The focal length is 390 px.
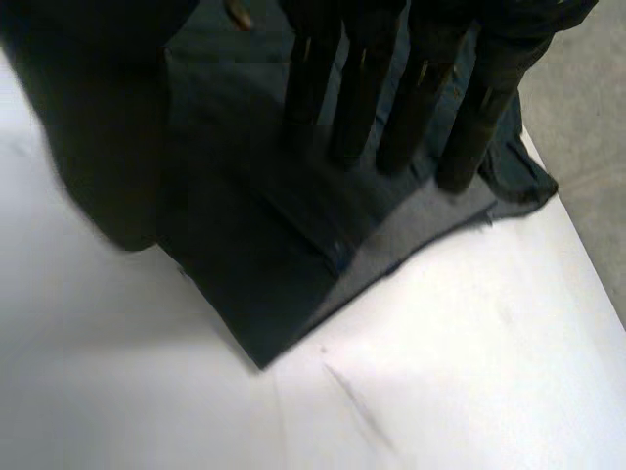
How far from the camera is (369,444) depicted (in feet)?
0.46

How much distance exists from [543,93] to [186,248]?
669 mm

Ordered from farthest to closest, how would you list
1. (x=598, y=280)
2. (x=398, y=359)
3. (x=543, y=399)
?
1. (x=598, y=280)
2. (x=543, y=399)
3. (x=398, y=359)

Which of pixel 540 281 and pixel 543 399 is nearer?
pixel 543 399

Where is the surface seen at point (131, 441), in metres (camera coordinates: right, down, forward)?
(-0.045, 0.053, 0.097)

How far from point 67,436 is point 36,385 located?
1.4 cm

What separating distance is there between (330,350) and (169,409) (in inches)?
2.51

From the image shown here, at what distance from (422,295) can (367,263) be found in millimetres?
44

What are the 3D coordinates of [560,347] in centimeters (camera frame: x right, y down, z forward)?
(19.7, 9.0, 29.9)

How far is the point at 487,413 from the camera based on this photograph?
197 mm

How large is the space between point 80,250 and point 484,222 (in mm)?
275

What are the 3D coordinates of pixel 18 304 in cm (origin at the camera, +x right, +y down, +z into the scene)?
(-7.2, 1.8, 9.4)

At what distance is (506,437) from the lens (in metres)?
0.20

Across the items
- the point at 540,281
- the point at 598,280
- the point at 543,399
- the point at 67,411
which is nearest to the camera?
the point at 67,411

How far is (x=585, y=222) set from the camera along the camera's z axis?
537 millimetres

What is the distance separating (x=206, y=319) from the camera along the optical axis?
121 mm

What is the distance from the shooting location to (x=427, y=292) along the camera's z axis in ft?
0.68

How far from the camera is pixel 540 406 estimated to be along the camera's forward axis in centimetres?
23.7

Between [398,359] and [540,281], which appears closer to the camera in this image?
[398,359]

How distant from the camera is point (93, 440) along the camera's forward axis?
0.09 meters

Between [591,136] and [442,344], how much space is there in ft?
1.71

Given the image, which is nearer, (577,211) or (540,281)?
(540,281)

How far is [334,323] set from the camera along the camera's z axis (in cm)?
15.5
